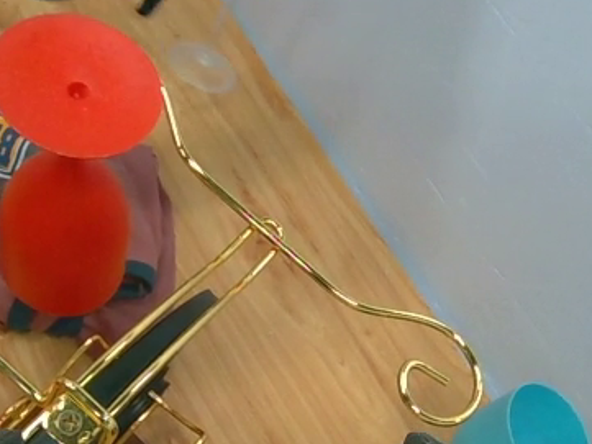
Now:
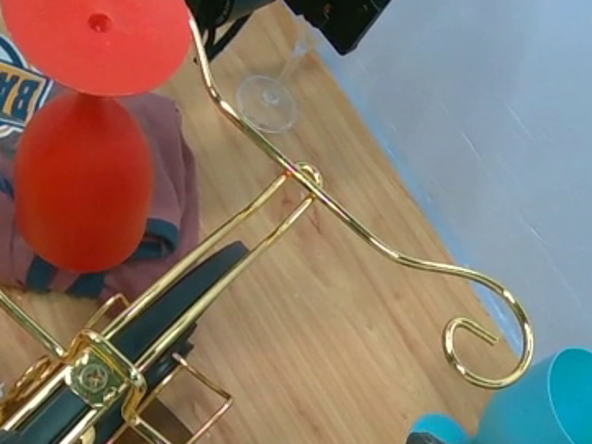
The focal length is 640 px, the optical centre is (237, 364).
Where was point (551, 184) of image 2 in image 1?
[511, 226]
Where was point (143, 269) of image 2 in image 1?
[121, 310]
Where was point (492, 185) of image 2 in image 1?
[456, 227]
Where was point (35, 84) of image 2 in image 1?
[17, 133]
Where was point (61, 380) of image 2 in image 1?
[38, 425]
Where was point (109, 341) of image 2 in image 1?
[83, 388]
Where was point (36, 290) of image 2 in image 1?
[17, 330]
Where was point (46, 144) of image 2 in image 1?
[27, 197]
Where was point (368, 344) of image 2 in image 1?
[339, 380]
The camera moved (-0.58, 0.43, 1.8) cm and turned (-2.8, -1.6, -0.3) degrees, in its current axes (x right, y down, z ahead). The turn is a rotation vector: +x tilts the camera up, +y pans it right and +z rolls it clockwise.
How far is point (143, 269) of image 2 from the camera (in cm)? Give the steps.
In image 1: (121, 310)
Lens distortion: small
Without the rotation = (121, 310) rotated by (2.8, 1.6, 0.3) degrees = (139, 278)
Parallax in y = 278 - 269 = 9 px, too small to triangulate
Depth ~ 51.9 cm
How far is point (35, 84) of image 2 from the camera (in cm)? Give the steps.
In image 1: (17, 133)
Lens distortion: small
Without the rotation = (17, 133) rotated by (2.8, 1.6, 0.3) degrees = (34, 98)
Parallax in y = 98 - 84 = 14 px
Pixels from centre = 98 - 364 = -266 px
Depth = (focal length * move down - pixels from centre * move ahead) / parallax = (640 * 0.43 - (-266) * 1.8) / 14 = (275.2 - (-478.8)) / 14 = 754 / 14 = 53.9 cm
